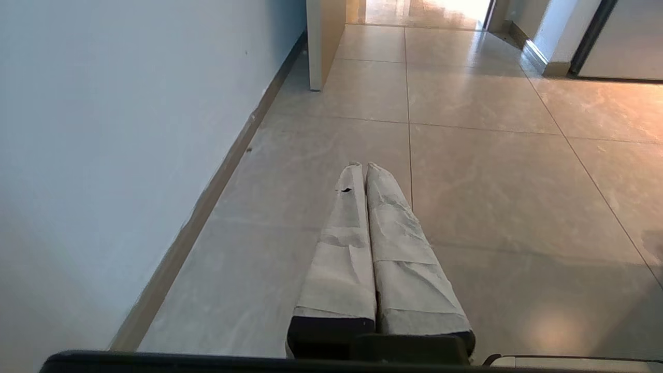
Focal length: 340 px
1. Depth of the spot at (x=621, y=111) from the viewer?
Maybe 1.472 meters.
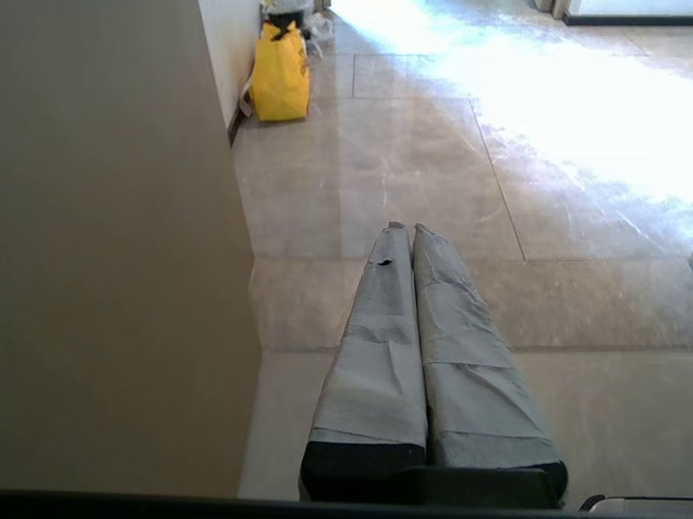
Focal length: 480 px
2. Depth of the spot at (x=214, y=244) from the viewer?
Maybe 0.634 meters.
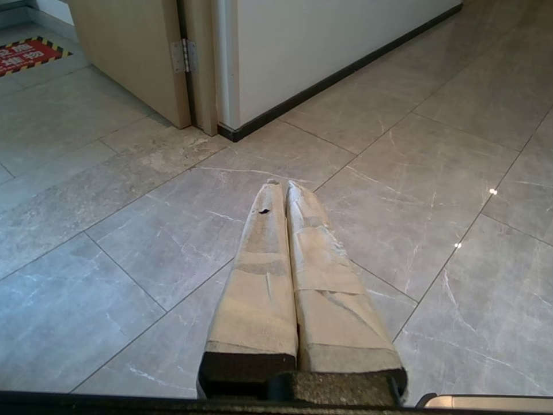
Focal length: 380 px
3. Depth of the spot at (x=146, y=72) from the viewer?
Maybe 1.387 meters.
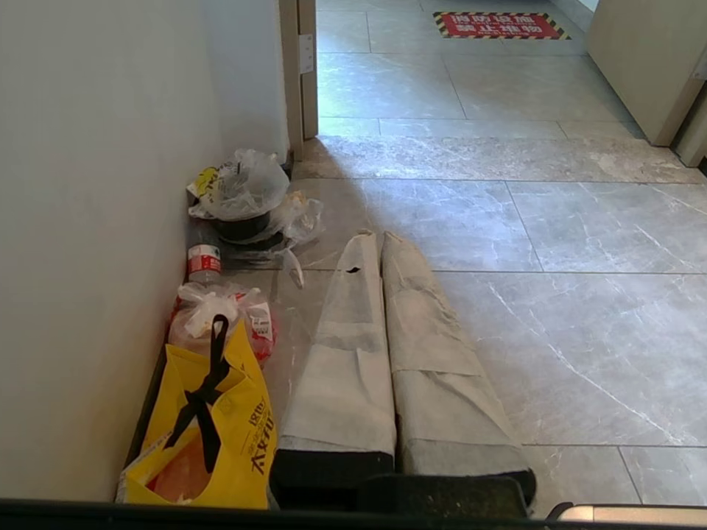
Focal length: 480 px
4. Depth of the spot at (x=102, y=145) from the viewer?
Maybe 0.630 meters.
